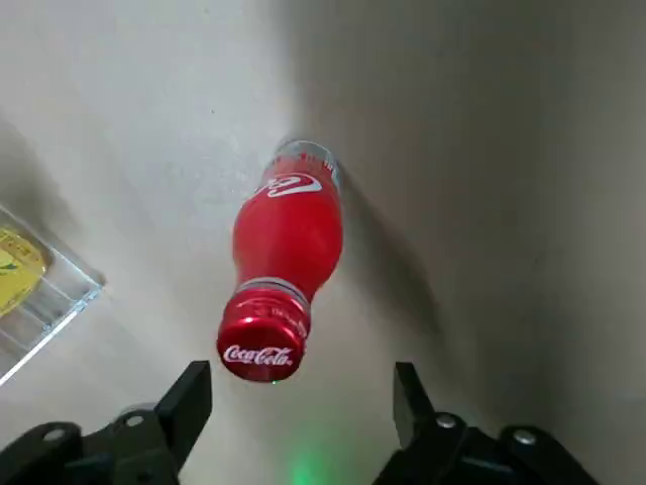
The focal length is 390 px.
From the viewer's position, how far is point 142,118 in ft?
0.882

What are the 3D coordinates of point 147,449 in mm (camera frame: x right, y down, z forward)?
(-40, 45, 87)

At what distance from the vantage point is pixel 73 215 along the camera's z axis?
1.000 ft

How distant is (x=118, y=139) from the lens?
0.906 feet

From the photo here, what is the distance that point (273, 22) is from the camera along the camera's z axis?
0.239 m

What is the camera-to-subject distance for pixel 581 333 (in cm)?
33.7

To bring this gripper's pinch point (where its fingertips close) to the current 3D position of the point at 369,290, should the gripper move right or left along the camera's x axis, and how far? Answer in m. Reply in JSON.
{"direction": "right", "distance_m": 0.046}

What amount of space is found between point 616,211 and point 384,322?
0.195 meters

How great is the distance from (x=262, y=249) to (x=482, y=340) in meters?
0.266

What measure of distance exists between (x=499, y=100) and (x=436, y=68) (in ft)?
0.155

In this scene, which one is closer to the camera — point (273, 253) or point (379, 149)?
point (273, 253)

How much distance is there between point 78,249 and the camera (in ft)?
1.043

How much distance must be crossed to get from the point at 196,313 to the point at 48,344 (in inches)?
5.96

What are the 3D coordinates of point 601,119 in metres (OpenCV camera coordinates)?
(0.184, -0.085, 0.258)

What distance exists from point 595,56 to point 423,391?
0.810 feet

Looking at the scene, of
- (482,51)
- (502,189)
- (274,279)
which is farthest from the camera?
(502,189)

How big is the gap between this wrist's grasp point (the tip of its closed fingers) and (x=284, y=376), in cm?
3.7

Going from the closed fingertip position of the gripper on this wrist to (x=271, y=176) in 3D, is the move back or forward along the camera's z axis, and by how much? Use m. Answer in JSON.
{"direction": "forward", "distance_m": 0.049}

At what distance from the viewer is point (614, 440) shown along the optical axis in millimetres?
395

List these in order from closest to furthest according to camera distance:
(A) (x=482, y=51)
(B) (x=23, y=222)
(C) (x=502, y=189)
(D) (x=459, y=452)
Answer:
(D) (x=459, y=452), (A) (x=482, y=51), (C) (x=502, y=189), (B) (x=23, y=222)

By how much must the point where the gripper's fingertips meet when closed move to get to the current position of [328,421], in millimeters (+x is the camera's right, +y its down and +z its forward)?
(12, 127, 243)

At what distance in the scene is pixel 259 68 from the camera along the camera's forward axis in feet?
0.826

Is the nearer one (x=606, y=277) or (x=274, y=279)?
(x=274, y=279)

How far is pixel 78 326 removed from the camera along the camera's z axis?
354 millimetres

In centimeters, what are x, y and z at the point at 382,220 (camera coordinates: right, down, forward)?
(4.3, -2.1, 29.7)

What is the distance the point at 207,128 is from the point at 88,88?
0.082 meters

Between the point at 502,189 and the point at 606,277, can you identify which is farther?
the point at 606,277
